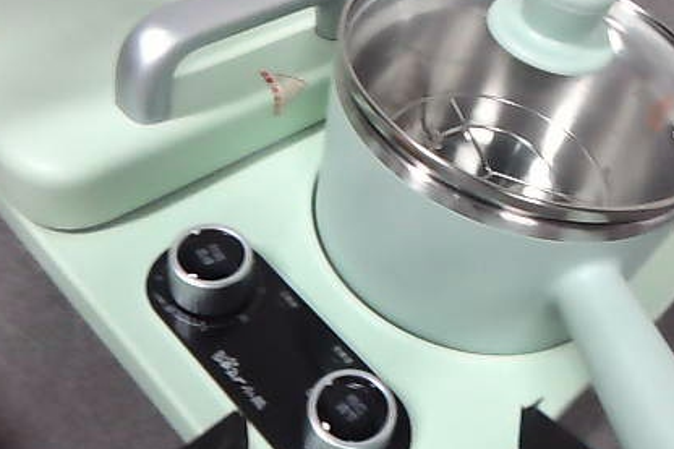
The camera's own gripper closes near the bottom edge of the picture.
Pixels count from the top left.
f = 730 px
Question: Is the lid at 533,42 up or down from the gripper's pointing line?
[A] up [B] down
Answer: A

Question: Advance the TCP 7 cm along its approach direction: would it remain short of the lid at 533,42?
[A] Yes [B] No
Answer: A

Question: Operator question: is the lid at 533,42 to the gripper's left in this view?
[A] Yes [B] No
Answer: B

